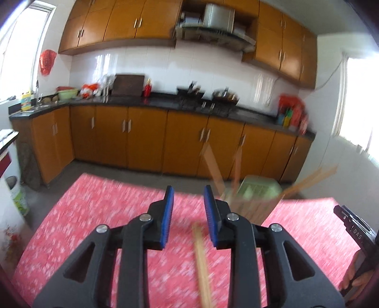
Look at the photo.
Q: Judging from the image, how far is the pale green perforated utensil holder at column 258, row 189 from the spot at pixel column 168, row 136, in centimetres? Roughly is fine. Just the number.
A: 111
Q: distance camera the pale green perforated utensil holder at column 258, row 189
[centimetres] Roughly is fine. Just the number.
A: 30
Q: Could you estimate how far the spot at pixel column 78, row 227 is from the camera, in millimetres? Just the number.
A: 232
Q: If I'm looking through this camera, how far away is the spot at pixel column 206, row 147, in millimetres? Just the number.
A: 1379
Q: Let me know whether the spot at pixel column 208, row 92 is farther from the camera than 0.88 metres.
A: yes
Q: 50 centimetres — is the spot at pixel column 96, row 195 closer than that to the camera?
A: yes
